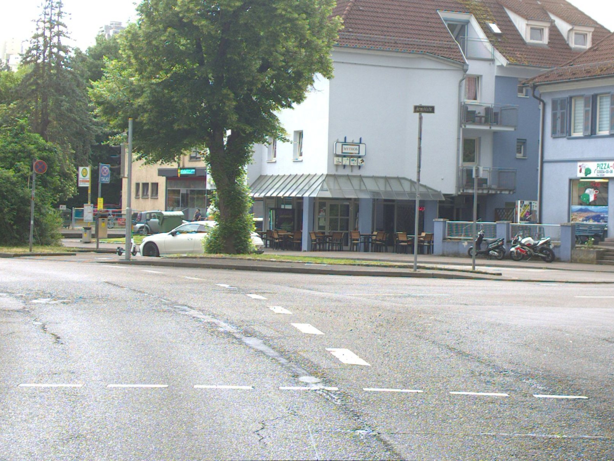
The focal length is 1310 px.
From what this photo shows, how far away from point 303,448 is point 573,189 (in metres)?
47.0

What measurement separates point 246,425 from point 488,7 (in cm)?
5601

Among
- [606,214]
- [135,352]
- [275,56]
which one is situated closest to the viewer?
[135,352]

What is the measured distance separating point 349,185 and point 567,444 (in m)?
48.2

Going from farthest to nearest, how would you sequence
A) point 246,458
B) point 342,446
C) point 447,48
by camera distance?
point 447,48, point 342,446, point 246,458

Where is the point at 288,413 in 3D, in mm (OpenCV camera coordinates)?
(-136, 1338, 9684)

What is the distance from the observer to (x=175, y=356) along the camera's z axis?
1319 cm

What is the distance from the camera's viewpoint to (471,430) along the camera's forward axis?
9.14m

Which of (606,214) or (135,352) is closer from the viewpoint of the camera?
(135,352)

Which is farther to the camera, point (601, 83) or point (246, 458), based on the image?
point (601, 83)

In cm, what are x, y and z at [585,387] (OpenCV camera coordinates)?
(251, 140, 1183)

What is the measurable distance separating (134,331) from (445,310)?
6.59m

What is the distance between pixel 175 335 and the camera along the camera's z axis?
50.3ft

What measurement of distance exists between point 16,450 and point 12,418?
46.3 inches

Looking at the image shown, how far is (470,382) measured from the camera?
1183 cm

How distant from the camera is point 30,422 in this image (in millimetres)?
9095

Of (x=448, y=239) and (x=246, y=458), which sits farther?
(x=448, y=239)

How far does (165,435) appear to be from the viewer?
28.3 feet

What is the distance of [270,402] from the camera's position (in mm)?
10233

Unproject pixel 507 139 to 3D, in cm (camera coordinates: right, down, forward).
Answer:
(928, -418, 6091)

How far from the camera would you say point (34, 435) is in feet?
28.0

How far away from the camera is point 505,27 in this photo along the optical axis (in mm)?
62406

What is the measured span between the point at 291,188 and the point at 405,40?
8355 mm
